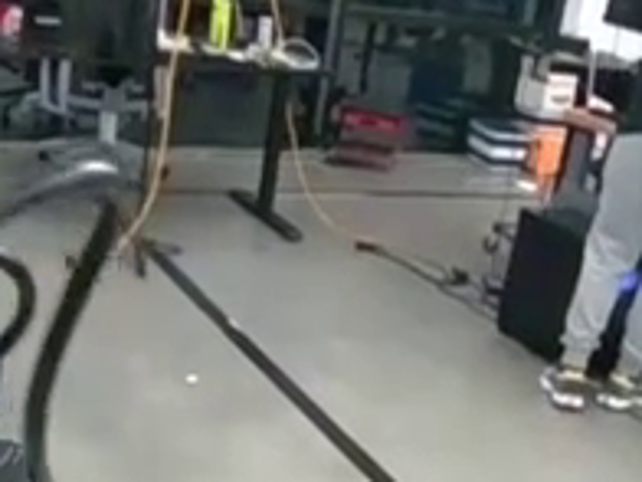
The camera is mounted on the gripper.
### How far away from the viewer does point (224,37) sit (feet)? Digits only.
15.5

### does point (388,454) exceed 20 feet in distance from the camera
no

### Work out how far point (427,11) is from the camera's viewpoint. Measure in feet. Digits only.
18.5

### In this picture, how far from the camera is point (247,14) (feet)? Digits only.
16.6

### Estimate the distance from the camera to point (329,355). Measure in feet. Digits only.
11.8

### How far off is point (329,355) from point (427,11) (feet)? Digits only.
8.7

### Tell me the distance from the viewpoint to point (447,159). Measure in feet. Digits only.
20.7

